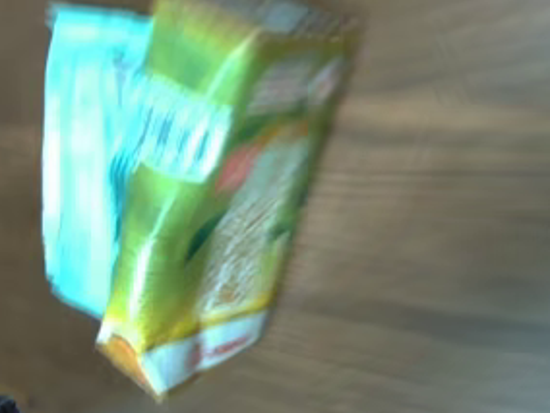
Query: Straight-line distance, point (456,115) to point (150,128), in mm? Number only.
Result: 93
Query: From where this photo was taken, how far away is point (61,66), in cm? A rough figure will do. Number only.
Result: 27
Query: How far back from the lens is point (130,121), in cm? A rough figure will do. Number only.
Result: 24
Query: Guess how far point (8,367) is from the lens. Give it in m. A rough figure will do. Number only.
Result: 0.39
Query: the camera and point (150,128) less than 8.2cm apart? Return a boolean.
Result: false
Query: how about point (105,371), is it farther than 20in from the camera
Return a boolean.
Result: false
